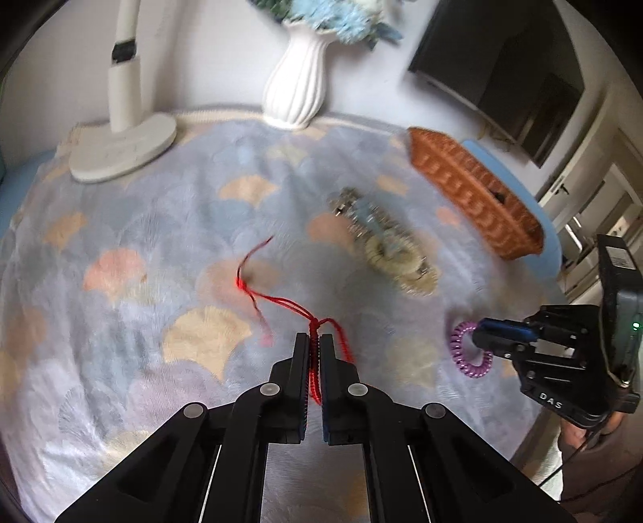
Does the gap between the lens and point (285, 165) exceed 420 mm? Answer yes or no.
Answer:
no
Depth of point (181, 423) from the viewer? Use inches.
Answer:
2.1 in
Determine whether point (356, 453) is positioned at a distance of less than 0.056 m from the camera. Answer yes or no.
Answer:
no
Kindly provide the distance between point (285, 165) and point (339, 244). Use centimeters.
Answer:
12.5 cm
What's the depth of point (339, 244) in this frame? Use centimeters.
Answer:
21.4 cm
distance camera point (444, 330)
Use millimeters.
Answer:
192 mm
